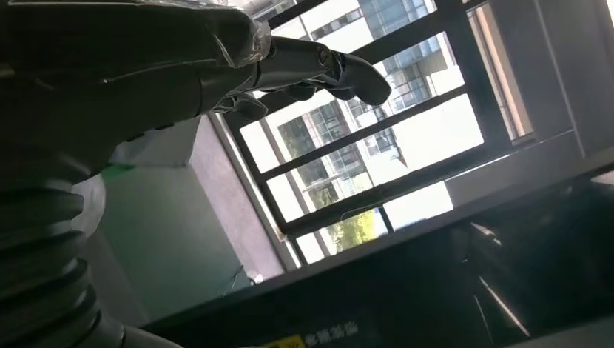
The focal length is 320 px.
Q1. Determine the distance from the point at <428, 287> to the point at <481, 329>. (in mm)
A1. About 70 mm

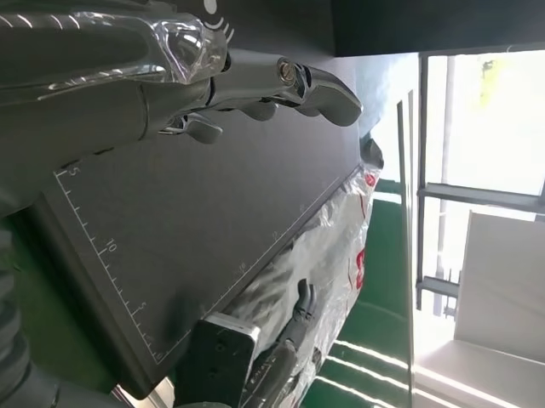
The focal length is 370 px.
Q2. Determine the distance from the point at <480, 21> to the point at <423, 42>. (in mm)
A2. About 39 mm

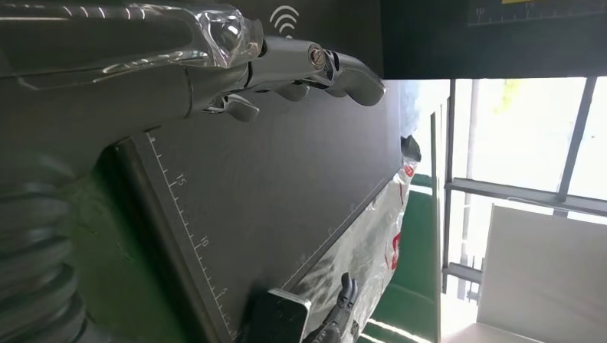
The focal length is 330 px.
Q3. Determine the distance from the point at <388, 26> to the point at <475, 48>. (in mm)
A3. About 81 mm

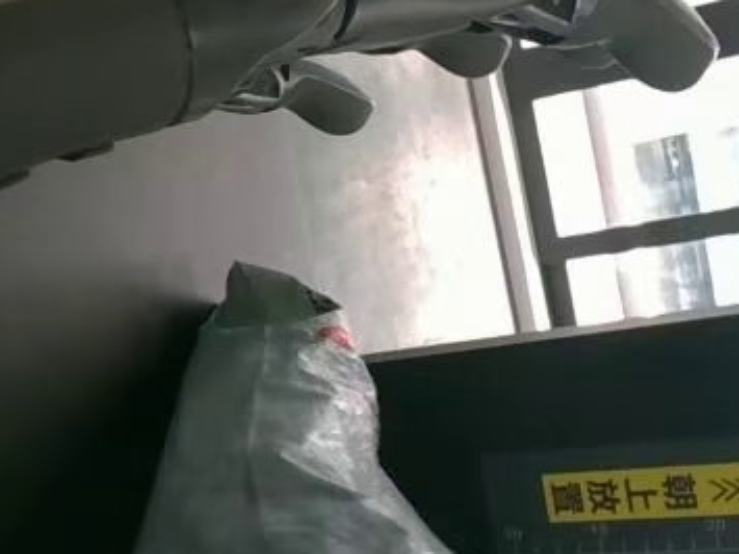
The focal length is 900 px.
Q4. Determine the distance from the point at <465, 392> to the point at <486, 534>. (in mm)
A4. About 59 mm

